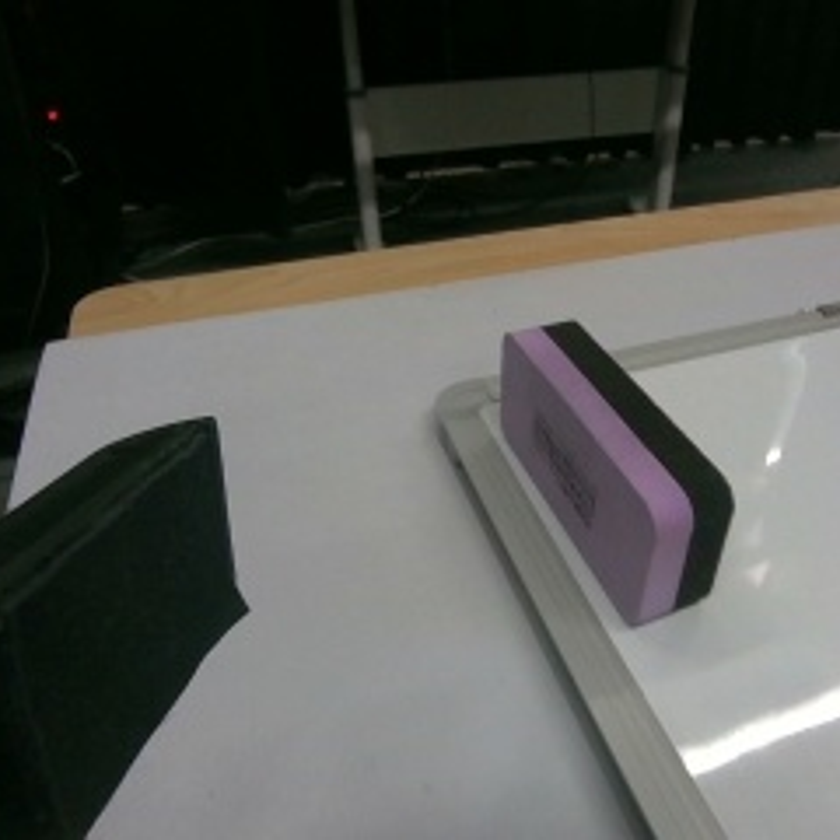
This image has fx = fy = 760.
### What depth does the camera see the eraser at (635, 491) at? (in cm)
21.5 cm.

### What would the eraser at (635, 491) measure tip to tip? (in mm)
110 mm.

